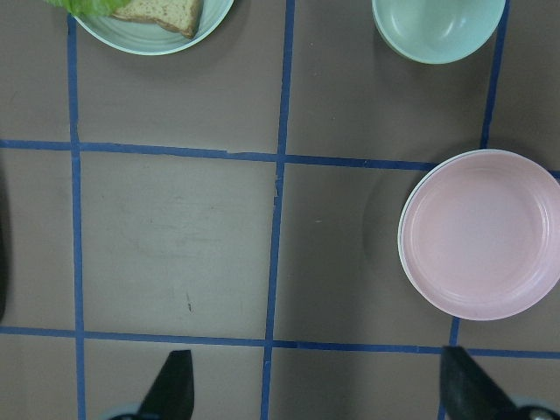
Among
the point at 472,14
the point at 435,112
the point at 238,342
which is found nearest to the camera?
the point at 472,14

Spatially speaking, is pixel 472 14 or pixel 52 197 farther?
pixel 52 197

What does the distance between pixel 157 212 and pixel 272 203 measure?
14.1 centimetres

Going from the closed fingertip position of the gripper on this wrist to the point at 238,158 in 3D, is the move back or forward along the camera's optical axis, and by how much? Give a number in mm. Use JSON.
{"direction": "forward", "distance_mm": 328}

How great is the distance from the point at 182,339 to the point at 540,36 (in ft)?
1.879

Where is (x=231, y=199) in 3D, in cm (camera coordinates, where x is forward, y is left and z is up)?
(49.7, 6.4, 1.1)

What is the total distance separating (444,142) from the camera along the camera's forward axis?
490mm

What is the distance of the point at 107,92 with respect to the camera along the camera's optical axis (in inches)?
18.54

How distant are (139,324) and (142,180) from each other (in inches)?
7.36

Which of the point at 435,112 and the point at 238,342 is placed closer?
the point at 435,112

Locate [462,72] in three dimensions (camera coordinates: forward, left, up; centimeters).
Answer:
(47.6, -21.0, 16.1)

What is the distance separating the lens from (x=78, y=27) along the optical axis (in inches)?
18.00

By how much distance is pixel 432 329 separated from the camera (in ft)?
1.751

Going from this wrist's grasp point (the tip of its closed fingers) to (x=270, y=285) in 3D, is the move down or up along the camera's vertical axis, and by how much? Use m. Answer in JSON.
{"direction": "down", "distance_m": 0.039}

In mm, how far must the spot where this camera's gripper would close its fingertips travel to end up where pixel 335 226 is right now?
351

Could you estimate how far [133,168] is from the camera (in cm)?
48.7

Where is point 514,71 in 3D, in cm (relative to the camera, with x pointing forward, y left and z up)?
(47.7, -27.3, 16.3)

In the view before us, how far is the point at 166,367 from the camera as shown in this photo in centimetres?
13.1

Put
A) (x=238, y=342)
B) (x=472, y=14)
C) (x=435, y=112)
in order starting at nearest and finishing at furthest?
(x=472, y=14) → (x=435, y=112) → (x=238, y=342)

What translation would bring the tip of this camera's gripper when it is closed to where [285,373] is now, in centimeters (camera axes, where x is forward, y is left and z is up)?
(38.0, 0.9, -16.0)

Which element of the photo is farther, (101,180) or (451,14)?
(101,180)

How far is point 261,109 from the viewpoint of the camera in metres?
0.478

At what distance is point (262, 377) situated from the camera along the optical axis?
540mm

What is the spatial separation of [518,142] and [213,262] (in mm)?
403

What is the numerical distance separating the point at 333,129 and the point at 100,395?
18.28 inches

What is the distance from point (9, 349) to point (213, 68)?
44.8cm

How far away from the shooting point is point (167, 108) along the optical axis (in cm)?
47.6
